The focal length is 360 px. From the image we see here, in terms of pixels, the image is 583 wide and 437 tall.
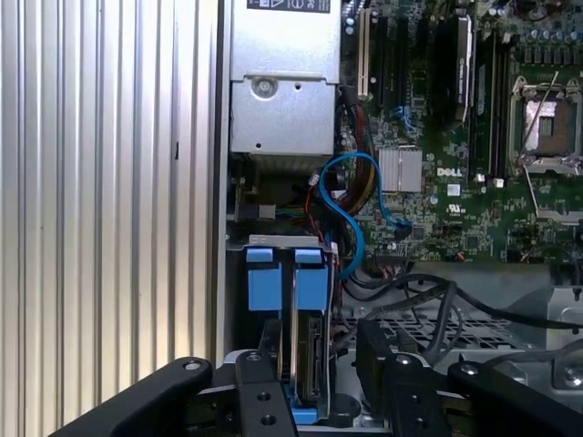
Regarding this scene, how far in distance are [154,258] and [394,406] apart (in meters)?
0.34

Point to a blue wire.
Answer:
(359, 235)

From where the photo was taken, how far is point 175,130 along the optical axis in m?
0.38

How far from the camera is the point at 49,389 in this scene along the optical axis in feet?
1.26

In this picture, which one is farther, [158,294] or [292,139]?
[158,294]

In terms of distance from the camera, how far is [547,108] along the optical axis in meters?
0.36

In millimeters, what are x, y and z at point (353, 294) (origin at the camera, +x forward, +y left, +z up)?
(376, -64, -75)

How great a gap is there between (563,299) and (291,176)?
25.3cm

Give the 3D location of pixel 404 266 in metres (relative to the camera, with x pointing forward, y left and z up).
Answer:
(0.360, -0.113, -0.044)

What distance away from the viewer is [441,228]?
1.208 feet

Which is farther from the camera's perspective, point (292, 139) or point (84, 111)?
point (84, 111)

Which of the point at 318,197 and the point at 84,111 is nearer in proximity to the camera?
the point at 318,197

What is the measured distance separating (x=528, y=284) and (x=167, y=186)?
404 mm

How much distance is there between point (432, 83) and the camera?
356mm

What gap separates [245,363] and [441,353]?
0.772ft

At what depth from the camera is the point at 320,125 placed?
8.60 inches

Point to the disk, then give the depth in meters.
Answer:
(308, 350), 0.236 meters

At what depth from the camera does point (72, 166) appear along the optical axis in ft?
1.23

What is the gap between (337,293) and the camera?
0.998 feet
